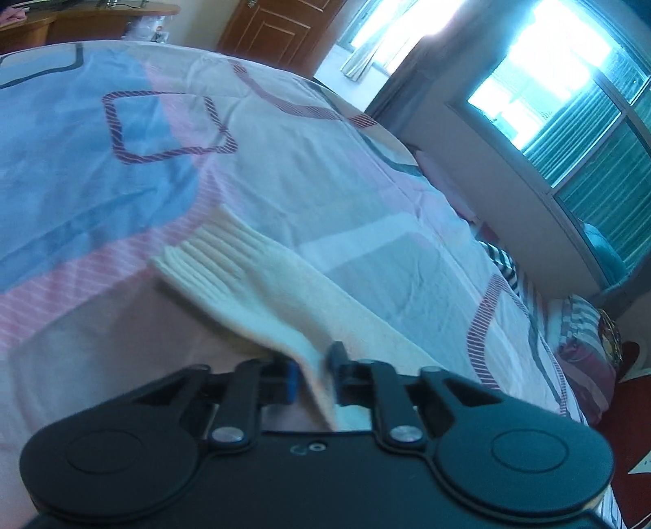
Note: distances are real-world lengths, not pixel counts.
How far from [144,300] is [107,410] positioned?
0.243 feet

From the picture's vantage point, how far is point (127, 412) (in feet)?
0.197

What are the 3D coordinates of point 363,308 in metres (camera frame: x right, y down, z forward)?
(0.027, 0.019, 0.181)

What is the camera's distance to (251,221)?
0.191m

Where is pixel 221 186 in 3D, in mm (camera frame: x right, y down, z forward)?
(-65, -61, 193)

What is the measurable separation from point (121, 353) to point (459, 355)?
248mm

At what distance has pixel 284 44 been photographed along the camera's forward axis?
1.736 m

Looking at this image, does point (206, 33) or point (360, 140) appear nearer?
point (360, 140)

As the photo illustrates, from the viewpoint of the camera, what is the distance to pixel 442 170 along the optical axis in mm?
1602

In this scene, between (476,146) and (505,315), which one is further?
(476,146)

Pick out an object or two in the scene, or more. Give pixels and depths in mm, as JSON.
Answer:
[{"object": "ribbed cuff", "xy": [202, 248], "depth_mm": 148}]

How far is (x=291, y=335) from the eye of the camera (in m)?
0.139

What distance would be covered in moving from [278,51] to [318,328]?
2358 millimetres

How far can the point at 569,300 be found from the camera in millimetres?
1317

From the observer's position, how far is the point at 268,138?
263 millimetres

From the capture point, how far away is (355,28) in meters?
2.951

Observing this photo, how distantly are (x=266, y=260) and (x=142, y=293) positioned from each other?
66 millimetres

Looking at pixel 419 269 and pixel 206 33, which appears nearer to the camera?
pixel 419 269
